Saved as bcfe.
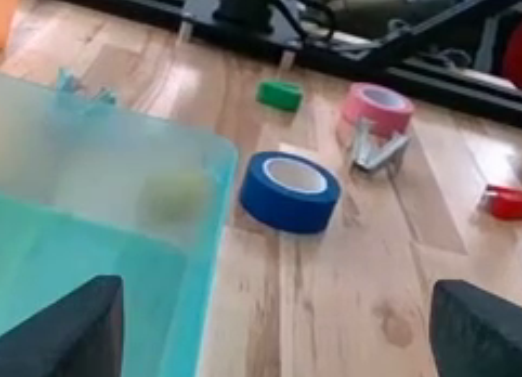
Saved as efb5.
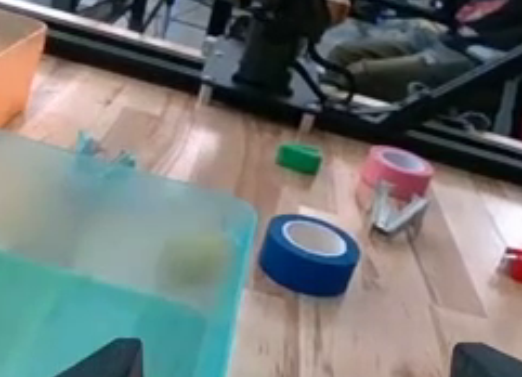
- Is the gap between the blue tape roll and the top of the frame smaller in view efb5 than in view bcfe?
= no
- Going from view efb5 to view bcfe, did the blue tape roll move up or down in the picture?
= up
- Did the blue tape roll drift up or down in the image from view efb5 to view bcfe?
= up
